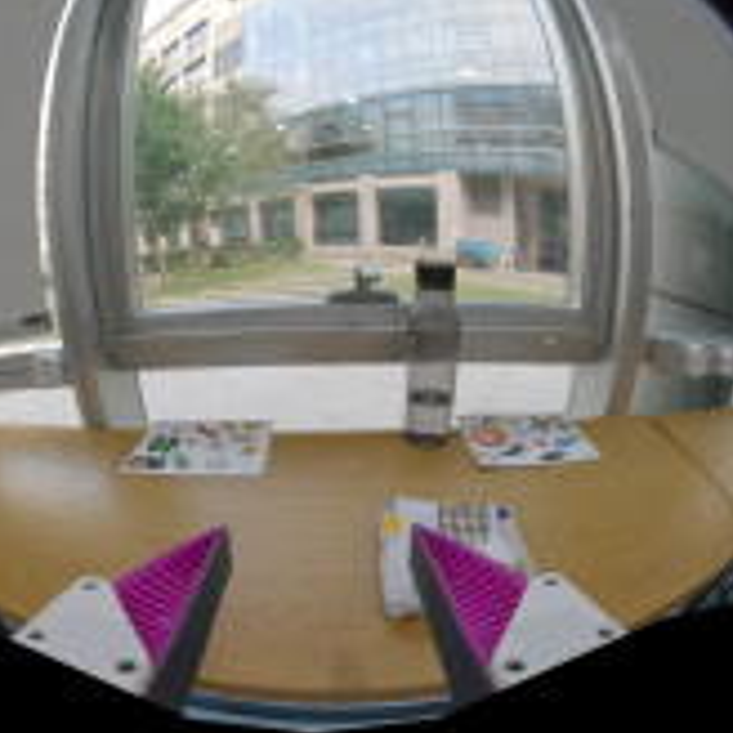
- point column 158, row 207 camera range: 74cm
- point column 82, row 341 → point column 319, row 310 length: 53cm
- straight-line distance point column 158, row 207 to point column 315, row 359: 50cm
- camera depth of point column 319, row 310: 81cm
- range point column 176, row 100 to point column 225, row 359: 63cm
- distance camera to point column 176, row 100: 65cm
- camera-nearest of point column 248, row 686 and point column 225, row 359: point column 248, row 686
